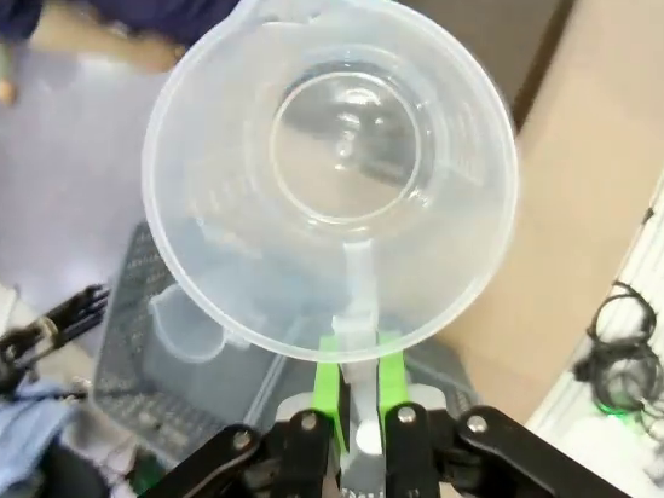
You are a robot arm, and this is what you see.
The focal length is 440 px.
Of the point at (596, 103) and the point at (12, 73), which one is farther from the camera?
point at (12, 73)
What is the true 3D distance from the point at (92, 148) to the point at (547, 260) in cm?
172.4
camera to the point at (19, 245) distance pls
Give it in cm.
178.2
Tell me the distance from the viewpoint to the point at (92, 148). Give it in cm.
160.7
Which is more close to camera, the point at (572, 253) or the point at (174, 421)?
point at (572, 253)
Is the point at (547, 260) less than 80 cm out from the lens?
yes
